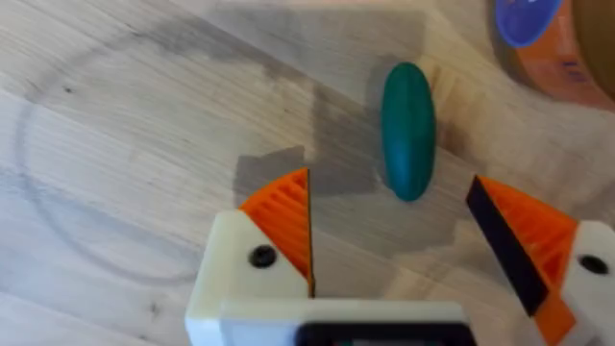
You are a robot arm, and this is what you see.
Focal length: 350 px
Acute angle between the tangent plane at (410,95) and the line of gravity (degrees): 71
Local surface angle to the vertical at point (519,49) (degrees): 10
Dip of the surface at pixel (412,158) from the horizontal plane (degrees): 11
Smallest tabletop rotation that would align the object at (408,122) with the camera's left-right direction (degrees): 84
